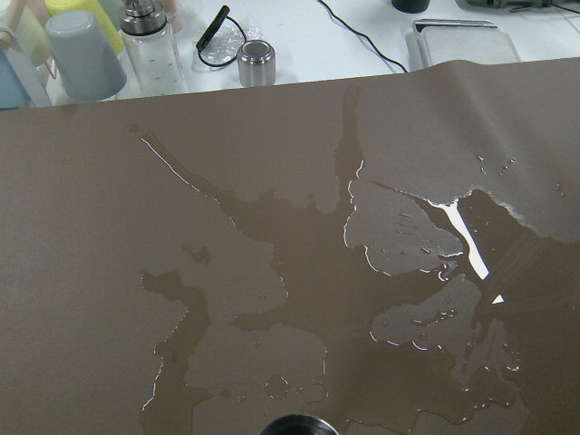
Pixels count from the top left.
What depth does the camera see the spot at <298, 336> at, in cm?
33.1 centimeters.
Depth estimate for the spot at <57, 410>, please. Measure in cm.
30.1 centimeters.
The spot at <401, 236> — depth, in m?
0.383 meters.
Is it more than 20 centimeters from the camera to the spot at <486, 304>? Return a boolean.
True
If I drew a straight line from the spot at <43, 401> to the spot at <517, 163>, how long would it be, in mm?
472 millimeters.
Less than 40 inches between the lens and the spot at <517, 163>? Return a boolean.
True
